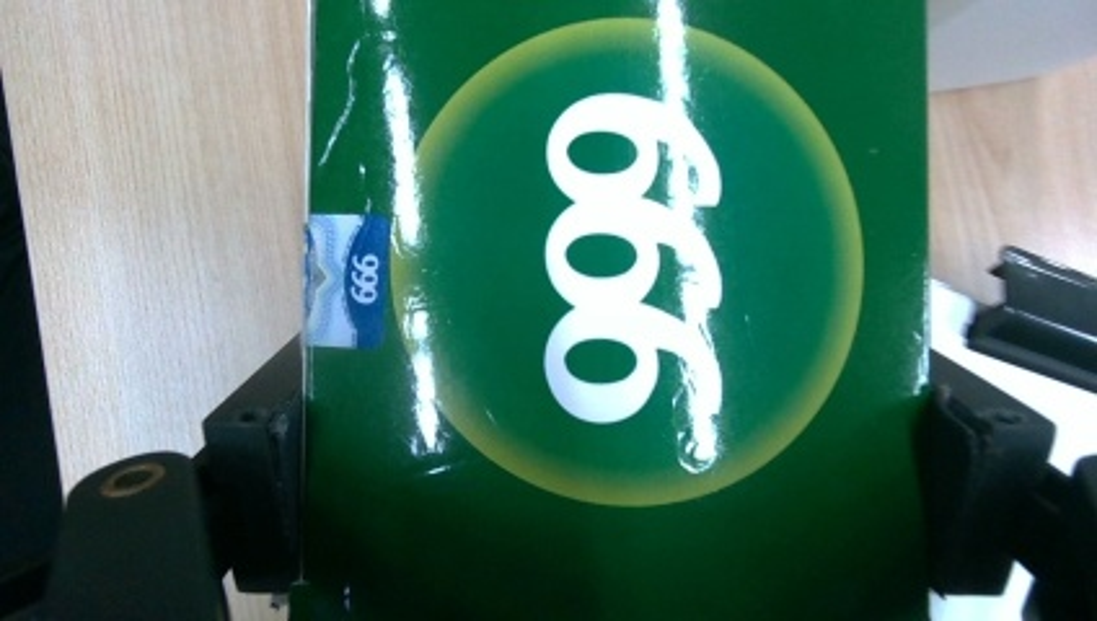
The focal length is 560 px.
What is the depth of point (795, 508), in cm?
7.3
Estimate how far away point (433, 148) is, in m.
0.07
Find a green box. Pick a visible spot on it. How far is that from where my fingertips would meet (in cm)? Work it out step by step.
Where the fingertips would meet: at (591, 342), depth ≈ 11.2 cm
Green box: at (614, 296), depth ≈ 7.2 cm
Ahead = object depth − fingertip depth = 7.2 − 11.2 = -4.0 cm
Right of the fingertips ≈ 0.0 cm
Down from the fingertips ≈ -0.8 cm
Distance = √(ahead² + right² + down²) = √((-4.0)² + 0.0² + (-0.8)²) = 4.1 cm
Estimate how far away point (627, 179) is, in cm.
7.2
